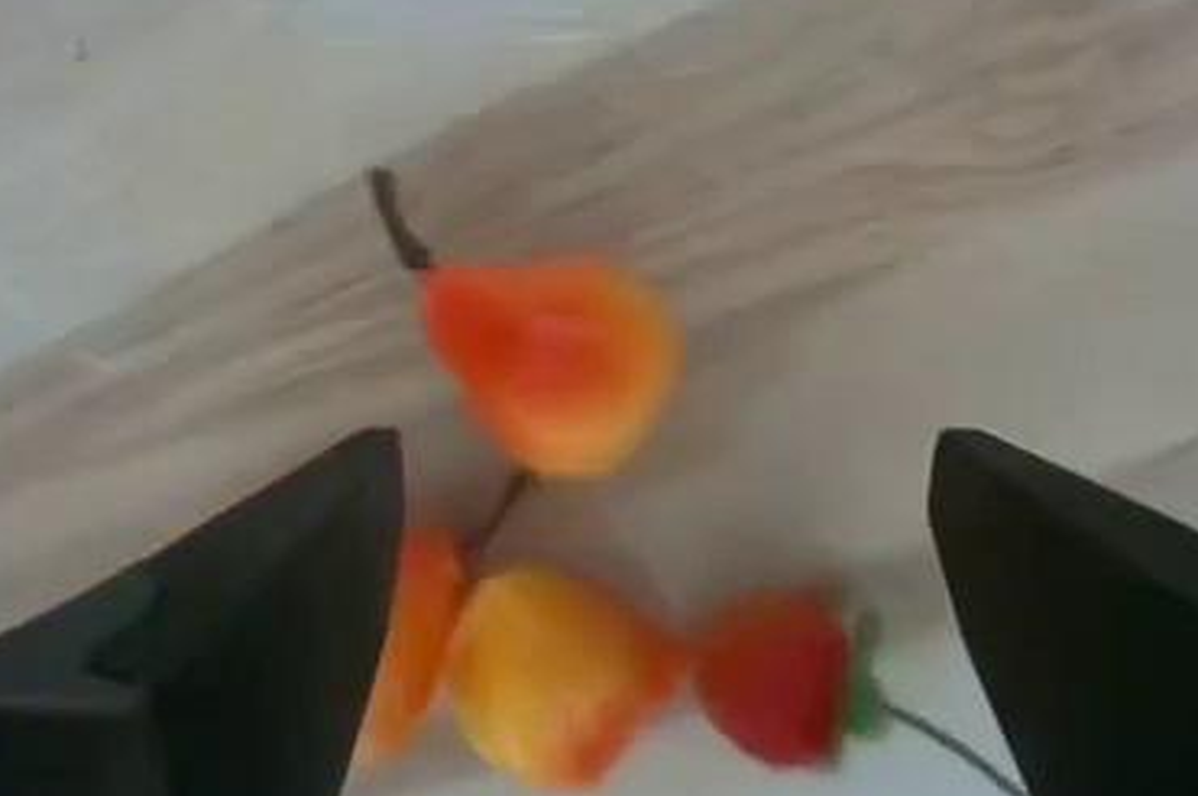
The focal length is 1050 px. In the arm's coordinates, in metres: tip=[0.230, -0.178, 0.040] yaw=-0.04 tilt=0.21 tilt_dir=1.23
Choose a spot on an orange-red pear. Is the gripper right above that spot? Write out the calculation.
Orange-red pear: pixel (552, 357)
Where the gripper would land: (649, 398)
Error right in the image ≈ -0.013 m
Error up in the image ≈ 0.006 m
Image right, in the arm's axes = (cos(yaw), sin(yaw)) = (cos(-0.04), sin(-0.04)) = (0.999, -0.040)
Image up, in the arm's axes = (-sin(yaw), cos(yaw)) = (0.040, 0.999)
Move = error right * image right + error up * image up = -0.013 * (0.999, -0.040) + 0.006 * (0.040, 0.999) = (-0.013, 0.007) m
Target = tip + move = (0.230, -0.178) + (-0.013, 0.007) = (0.217, -0.171) m
Length of the move = sqrt((-0.013)^2 + 0.007^2) = 0.015 m
Lined up (within 0.02 m)? 0.015 < 0.02, so yes
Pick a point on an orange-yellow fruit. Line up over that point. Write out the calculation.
Orange-yellow fruit: pixel (535, 671)
Where the gripper would land: (649, 398)
Error right in the image ≈ -0.017 m
Error up in the image ≈ -0.037 m
Image right, in the arm's axes = (cos(yaw), sin(yaw)) = (cos(-0.04), sin(-0.04)) = (0.999, -0.040)
Image up, in the arm's axes = (-sin(yaw), cos(yaw)) = (0.040, 0.999)
Move = error right * image right + error up * image up = -0.017 * (0.999, -0.040) + (-0.037) * (0.040, 0.999) = (-0.018, -0.036) m
Target = tip + move = (0.230, -0.178) + (-0.018, -0.036) = (0.212, -0.214) m
Length of the move = sqrt((-0.018)^2 + (-0.036)^2) = 0.040 m
Lined up to begin with (within 0.02 m)? 0.040 >= 0.02, so no
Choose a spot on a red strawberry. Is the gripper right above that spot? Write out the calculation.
Red strawberry: pixel (778, 677)
Where the gripper would land: (649, 398)
Error right in the image ≈ 0.019 m
Error up in the image ≈ -0.041 m
Image right, in the arm's axes = (cos(yaw), sin(yaw)) = (cos(-0.04), sin(-0.04)) = (0.999, -0.040)
Image up, in the arm's axes = (-sin(yaw), cos(yaw)) = (0.040, 0.999)
Move = error right * image right + error up * image up = 0.019 * (0.999, -0.040) + (-0.041) * (0.040, 0.999) = (0.017, -0.042) m
Target = tip + move = (0.230, -0.178) + (0.017, -0.042) = (0.247, -0.220) m
Length of the move = sqrt(0.017^2 + (-0.042)^2) = 0.045 m
Lined up (within 0.02 m)? 0.045 >= 0.02, so no
